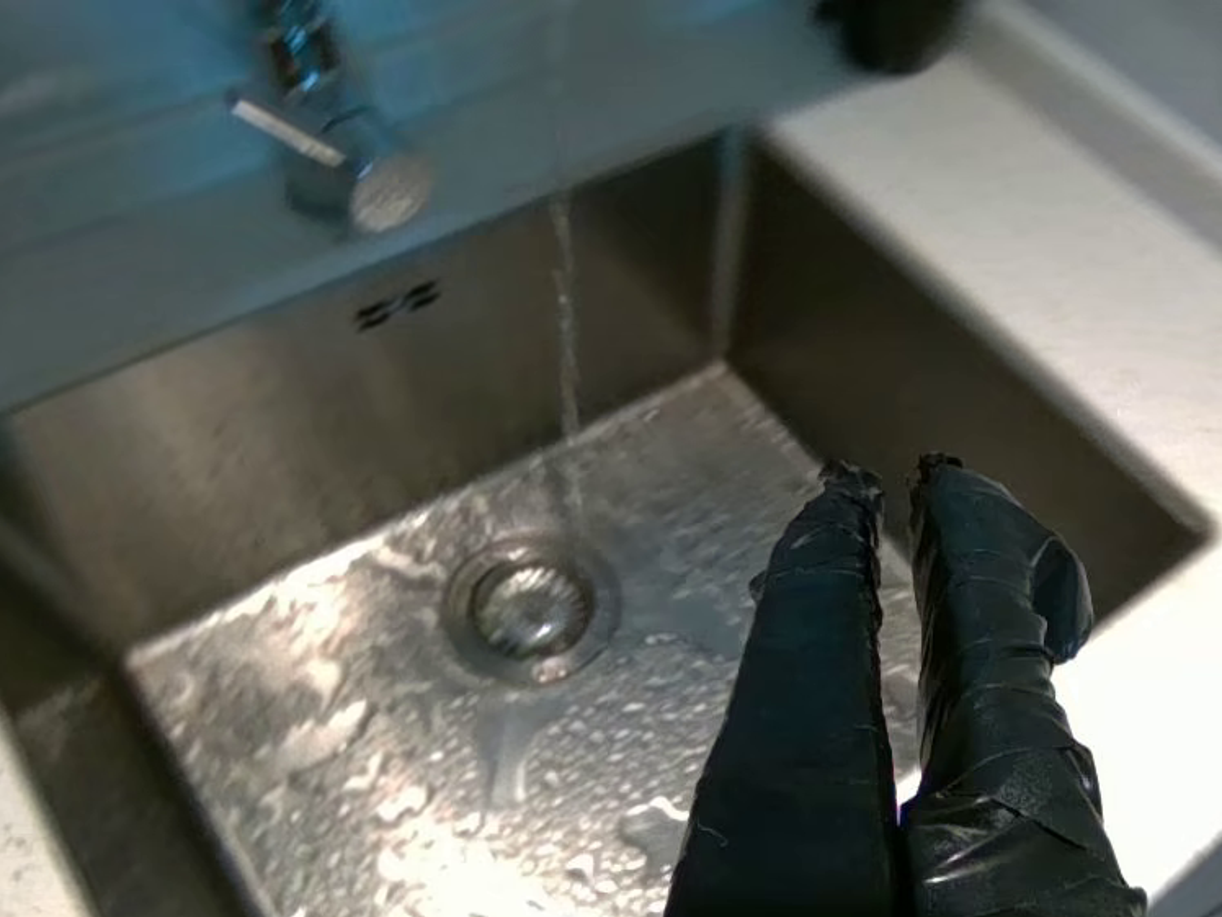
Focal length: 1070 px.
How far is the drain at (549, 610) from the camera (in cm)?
69.2
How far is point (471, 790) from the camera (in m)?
0.640
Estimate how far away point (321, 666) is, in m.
0.664
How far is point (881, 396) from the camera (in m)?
0.691
